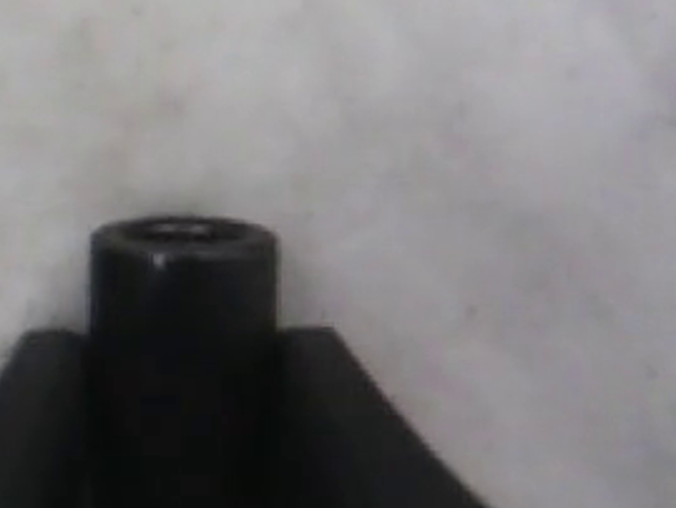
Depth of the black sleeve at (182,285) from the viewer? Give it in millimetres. 108 millimeters
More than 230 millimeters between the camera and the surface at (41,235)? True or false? false
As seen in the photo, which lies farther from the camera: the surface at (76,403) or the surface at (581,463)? the surface at (581,463)
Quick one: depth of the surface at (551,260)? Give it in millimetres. 137 millimeters
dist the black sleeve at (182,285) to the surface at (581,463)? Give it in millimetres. 56 millimeters
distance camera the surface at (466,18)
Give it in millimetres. 129 millimeters
